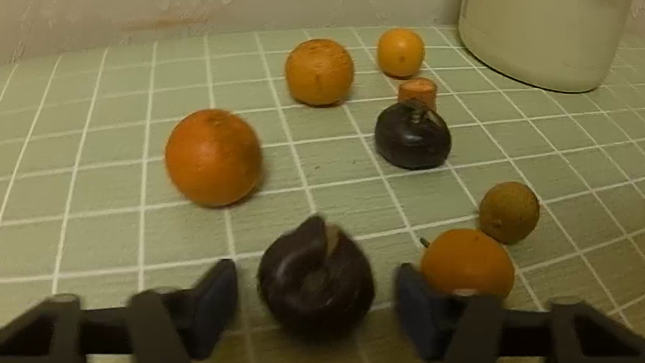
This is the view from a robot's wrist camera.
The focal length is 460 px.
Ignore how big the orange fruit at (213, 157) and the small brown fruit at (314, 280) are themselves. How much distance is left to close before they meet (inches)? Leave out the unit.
1.8
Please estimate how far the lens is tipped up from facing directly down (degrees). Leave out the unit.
48
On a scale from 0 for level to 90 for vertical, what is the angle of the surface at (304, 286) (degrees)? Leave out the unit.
37
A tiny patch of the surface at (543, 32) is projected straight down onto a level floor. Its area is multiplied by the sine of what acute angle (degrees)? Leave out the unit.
1
